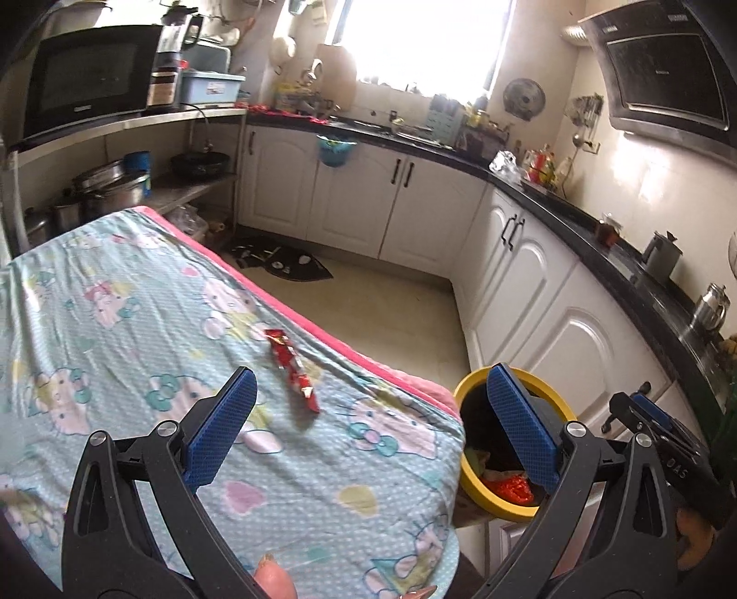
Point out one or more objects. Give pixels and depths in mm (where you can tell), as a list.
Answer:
- cartoon-print cloth (115,332)
- red snack wrapper (293,369): 280 mm
- microwave (88,79)
- dark mat (286,263): 1457 mm
- red bag (511,486): 351 mm
- yellow-rimmed bin (498,505): 240 mm

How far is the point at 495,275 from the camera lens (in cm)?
101.5

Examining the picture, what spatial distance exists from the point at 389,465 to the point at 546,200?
3.193 feet

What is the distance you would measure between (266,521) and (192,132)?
5.693 feet

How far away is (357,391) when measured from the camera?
29.3 cm

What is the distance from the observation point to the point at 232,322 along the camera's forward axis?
32.0cm

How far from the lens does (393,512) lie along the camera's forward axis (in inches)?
7.42

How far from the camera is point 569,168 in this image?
1187mm

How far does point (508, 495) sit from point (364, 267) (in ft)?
4.520

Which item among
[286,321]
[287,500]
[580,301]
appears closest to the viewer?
[287,500]

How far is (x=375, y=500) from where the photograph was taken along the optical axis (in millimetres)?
198

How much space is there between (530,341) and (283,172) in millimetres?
1324

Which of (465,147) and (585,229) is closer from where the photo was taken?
(585,229)

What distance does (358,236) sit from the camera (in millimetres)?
1492

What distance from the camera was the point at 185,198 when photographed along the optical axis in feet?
3.130

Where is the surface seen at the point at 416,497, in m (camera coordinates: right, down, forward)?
(0.043, 0.181, 0.203)

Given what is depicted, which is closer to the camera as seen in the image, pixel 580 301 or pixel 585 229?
pixel 580 301

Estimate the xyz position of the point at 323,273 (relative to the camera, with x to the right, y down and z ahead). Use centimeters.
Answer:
(-23.9, -10.6, 148.9)
